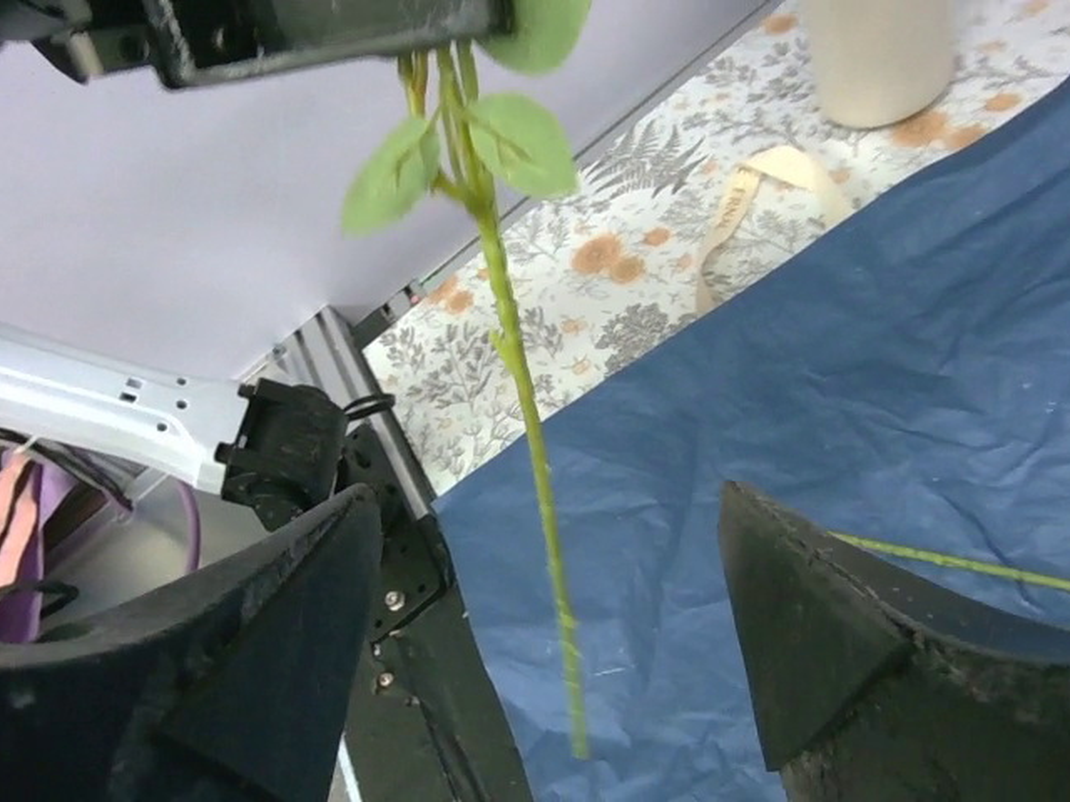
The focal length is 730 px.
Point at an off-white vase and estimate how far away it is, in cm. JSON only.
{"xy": [876, 52], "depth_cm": 50.2}
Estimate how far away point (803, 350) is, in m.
0.474
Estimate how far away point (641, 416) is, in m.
0.493
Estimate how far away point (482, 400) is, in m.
0.596
